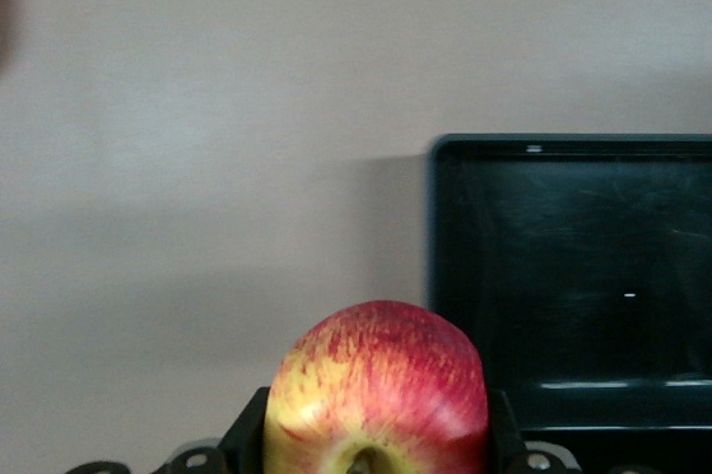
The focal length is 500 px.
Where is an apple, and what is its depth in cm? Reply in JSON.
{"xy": [375, 427], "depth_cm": 12.5}
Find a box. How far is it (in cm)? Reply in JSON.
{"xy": [627, 277], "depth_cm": 37.4}
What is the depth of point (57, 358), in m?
0.391
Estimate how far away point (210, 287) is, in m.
0.379
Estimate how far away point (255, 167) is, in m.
0.362
